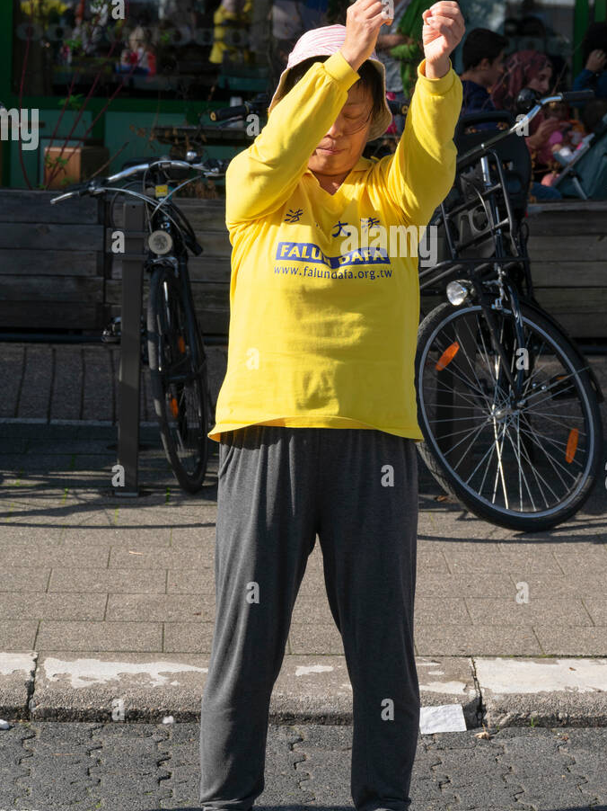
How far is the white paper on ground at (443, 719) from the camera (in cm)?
885.7
